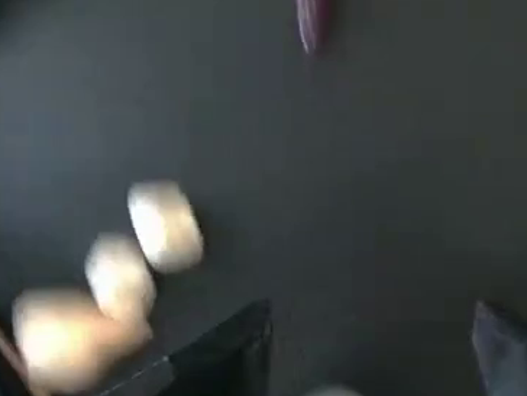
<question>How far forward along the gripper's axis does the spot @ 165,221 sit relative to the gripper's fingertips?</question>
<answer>approx. 158mm</answer>
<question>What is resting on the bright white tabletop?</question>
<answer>The surface is dark grey, not white; pale rounded objects rest on it.</answer>
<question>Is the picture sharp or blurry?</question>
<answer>It is blurry, especially around the pale objects at the lower left.</answer>
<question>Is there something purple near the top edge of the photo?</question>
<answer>Yes, a purple tapered object.</answer>
